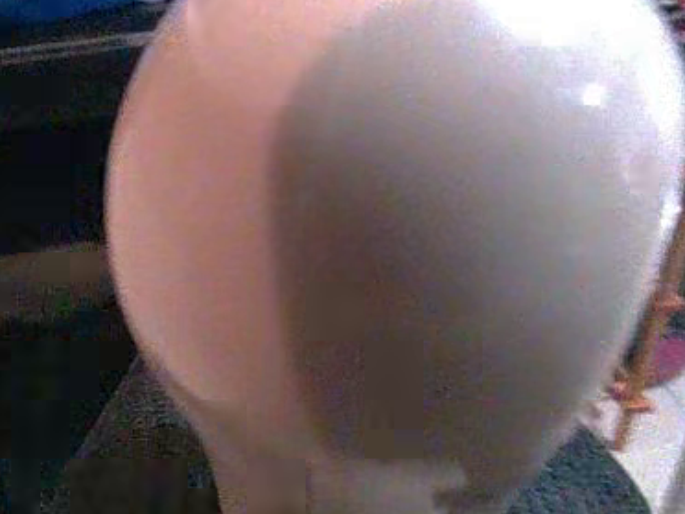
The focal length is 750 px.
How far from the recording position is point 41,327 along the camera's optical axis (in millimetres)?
849

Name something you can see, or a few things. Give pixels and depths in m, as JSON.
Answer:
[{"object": "rounded pink knob", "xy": [396, 177], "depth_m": 0.049}]

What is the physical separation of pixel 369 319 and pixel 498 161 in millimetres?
13

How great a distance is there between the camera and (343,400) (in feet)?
0.175

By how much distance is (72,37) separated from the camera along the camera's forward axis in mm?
578

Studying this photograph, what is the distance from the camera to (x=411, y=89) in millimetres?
50

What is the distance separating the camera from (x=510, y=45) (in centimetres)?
5.1

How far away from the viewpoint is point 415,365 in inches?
2.05

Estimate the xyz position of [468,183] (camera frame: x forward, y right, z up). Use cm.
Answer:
(5.0, 0.8, 0.5)

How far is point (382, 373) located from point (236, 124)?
0.065 feet

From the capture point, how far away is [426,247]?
5.0 centimetres

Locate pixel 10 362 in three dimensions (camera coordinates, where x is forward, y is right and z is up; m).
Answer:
(0.851, -0.392, -0.124)

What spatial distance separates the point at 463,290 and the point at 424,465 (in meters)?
0.014

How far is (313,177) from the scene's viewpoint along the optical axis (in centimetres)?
4.9
